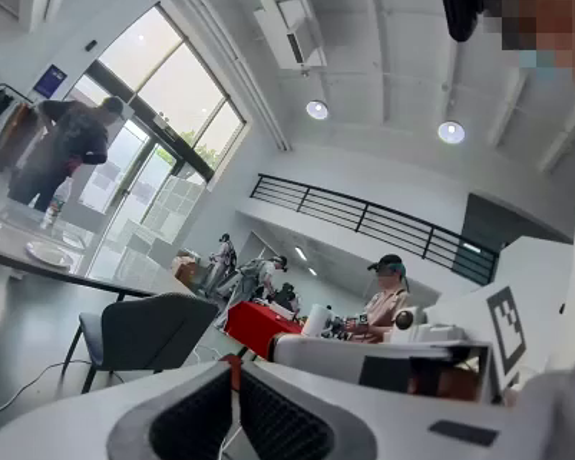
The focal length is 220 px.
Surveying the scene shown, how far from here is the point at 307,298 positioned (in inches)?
240.01

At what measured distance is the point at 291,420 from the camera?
0.209ft

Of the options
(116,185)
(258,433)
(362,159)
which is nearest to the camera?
(258,433)

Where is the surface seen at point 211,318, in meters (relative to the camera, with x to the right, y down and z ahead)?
(-0.299, 0.364, 0.792)

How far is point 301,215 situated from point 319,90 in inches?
124.48

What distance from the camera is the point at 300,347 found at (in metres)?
0.106

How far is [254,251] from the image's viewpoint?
20.713 ft

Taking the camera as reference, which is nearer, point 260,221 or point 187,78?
point 187,78

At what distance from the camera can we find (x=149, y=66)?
3.021 m

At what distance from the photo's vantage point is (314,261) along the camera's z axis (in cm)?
618.2

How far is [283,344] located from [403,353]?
0.215 feet

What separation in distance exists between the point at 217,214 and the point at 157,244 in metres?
2.249

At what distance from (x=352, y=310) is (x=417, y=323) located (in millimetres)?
6201

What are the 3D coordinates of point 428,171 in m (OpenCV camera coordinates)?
(3.305, -1.384, 4.843)

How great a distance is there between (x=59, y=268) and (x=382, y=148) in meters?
6.261

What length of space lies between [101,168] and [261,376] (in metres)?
4.352

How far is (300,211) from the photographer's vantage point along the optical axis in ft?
17.585

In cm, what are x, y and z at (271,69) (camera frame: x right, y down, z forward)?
(-20.7, -405.2, 489.5)

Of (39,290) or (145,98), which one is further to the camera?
(145,98)

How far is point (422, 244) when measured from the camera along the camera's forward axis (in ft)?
14.367

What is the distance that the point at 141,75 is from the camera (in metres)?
2.939

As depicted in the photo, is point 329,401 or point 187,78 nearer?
point 329,401

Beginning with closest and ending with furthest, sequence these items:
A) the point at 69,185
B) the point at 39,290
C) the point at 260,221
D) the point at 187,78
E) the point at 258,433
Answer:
the point at 258,433, the point at 69,185, the point at 39,290, the point at 187,78, the point at 260,221
